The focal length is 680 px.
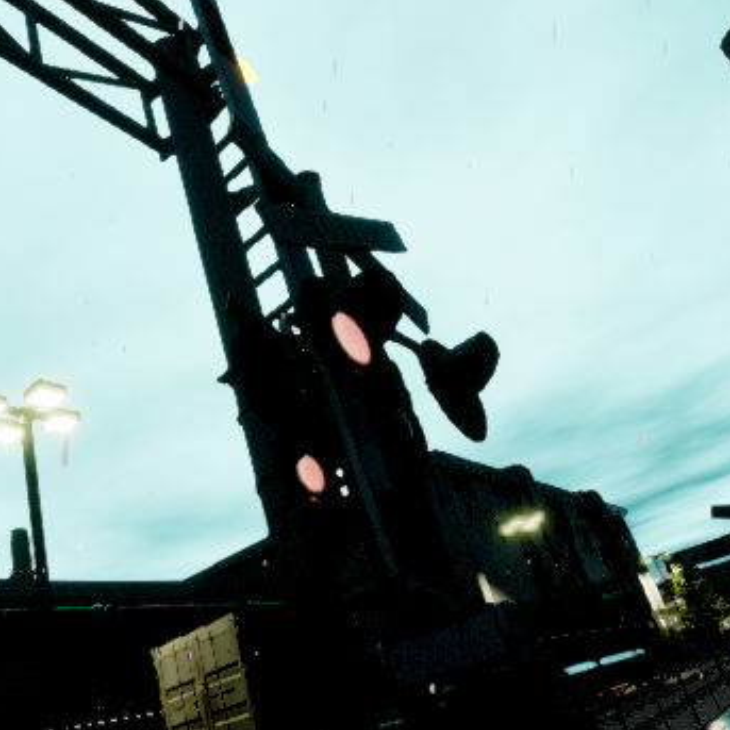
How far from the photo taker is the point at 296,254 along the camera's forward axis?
420 centimetres

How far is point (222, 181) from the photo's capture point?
7.01 metres

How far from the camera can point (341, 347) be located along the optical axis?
11.4 ft

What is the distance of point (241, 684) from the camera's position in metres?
11.7

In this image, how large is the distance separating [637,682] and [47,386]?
26.9 meters

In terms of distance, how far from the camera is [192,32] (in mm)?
7724

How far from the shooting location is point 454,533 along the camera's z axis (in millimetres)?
40241

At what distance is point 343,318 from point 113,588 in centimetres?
3035

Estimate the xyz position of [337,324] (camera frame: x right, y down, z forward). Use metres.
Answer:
(-0.17, -0.18, 3.56)

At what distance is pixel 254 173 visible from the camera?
14.4 ft

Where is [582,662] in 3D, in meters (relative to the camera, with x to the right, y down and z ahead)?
(7.75, 10.92, 24.38)

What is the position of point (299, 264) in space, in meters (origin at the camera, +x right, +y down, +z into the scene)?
(-0.42, -0.57, 4.15)

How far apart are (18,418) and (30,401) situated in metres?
0.86

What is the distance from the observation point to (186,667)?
12540mm

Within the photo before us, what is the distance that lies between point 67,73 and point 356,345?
16.9ft

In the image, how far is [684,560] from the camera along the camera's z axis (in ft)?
227

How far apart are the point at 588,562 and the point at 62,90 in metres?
59.4
